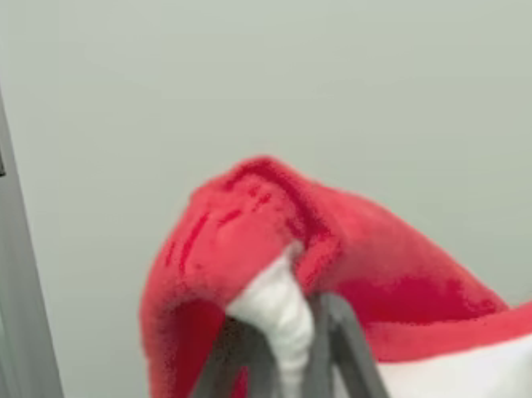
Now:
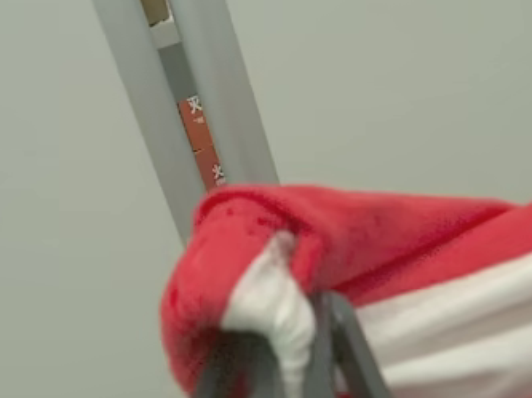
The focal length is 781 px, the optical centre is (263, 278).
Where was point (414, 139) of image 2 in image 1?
out of view
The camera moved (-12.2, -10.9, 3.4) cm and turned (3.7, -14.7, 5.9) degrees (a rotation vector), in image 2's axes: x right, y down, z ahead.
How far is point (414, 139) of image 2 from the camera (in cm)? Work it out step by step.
Same point in image 1: out of view, so can't triangulate
Estimated depth ≈ 61.1 cm
